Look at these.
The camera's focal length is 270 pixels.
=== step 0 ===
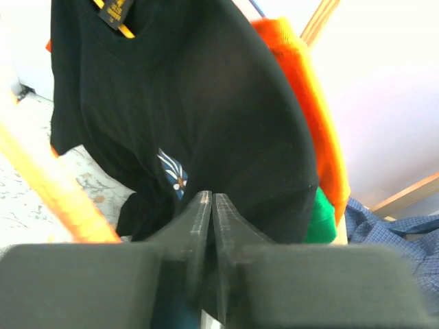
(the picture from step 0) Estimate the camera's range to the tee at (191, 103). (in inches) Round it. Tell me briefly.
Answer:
It's about 9 inches away.
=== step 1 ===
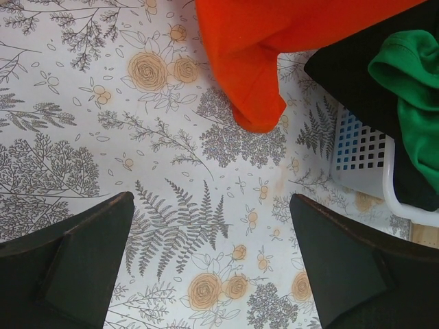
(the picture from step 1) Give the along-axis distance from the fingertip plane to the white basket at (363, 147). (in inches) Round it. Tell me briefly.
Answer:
It's 6 inches.
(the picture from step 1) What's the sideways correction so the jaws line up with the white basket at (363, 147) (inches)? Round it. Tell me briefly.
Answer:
7 inches to the right, approximately.
